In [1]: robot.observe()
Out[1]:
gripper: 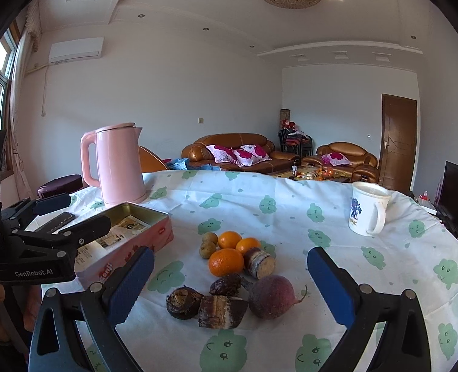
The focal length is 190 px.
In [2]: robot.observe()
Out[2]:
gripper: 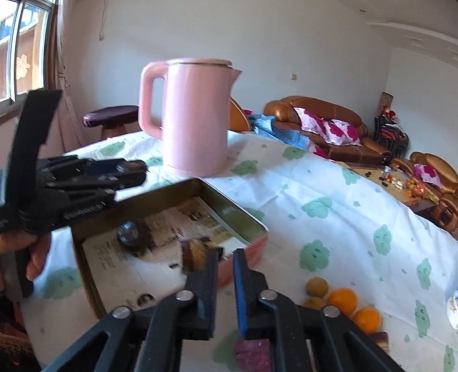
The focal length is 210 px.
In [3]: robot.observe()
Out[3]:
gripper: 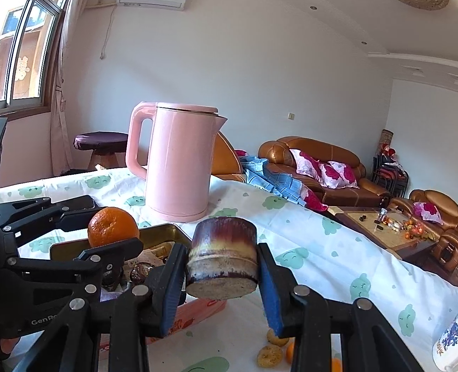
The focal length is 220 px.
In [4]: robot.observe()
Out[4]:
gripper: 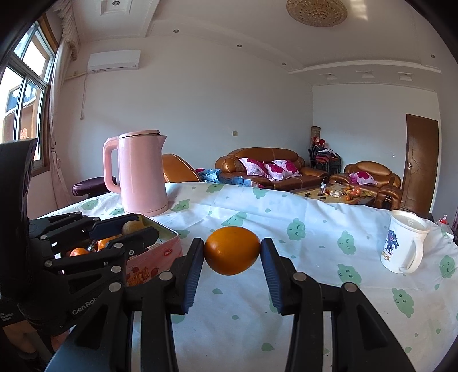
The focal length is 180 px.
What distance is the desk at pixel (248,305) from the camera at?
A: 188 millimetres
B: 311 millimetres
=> A
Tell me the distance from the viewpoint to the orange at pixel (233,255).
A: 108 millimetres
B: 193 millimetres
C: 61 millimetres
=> A
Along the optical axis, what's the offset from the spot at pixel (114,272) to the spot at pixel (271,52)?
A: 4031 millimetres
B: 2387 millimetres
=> B
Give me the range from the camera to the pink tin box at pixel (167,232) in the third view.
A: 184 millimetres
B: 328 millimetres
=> B
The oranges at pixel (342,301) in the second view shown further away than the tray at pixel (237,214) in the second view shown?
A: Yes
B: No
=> B
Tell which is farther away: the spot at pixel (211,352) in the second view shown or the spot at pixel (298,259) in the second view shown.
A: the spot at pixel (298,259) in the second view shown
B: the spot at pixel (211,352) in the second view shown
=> A
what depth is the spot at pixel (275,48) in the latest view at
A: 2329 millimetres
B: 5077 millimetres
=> A
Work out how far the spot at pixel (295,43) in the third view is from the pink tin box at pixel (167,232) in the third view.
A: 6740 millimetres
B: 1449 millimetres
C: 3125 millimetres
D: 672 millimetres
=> C
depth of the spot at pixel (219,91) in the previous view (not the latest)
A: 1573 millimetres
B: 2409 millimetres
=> B
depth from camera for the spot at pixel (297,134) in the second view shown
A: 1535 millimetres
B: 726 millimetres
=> A
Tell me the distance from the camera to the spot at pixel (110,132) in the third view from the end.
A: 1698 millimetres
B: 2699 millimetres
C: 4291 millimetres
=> A
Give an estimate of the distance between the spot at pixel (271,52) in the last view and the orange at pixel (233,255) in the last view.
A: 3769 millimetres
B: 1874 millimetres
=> A
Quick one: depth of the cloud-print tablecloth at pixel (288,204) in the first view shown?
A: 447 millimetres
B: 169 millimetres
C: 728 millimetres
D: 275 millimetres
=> A
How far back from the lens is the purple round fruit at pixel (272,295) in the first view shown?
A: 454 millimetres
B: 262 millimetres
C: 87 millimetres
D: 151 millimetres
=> D
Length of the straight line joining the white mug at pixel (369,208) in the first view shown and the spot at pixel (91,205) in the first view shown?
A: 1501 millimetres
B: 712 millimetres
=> B
